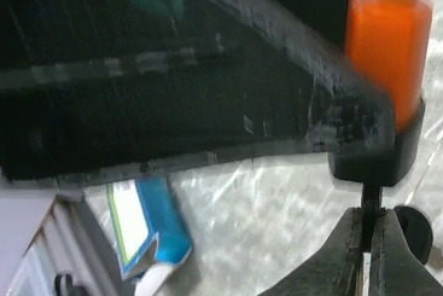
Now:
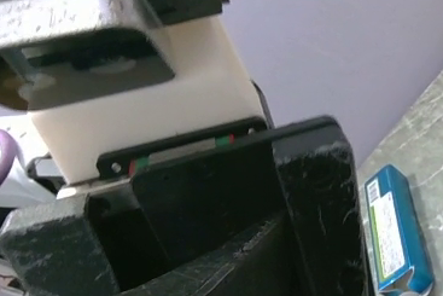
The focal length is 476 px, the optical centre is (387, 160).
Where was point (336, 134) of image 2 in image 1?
moved
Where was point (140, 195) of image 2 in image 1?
moved
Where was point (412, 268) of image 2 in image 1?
[156, 236]
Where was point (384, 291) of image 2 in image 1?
[130, 275]
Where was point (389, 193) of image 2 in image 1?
hidden
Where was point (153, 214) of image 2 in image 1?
moved
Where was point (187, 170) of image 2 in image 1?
moved
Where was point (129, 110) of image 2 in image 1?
out of view
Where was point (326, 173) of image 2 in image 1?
moved
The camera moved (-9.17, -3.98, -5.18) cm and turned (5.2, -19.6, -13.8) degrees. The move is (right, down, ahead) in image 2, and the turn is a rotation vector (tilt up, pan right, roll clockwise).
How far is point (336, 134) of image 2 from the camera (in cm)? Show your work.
Match in image 1: it moved, so can't triangulate
Depth ≈ 13.4 cm
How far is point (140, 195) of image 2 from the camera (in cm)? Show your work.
Match in image 1: it moved, so can't triangulate
Depth ≈ 13.0 cm
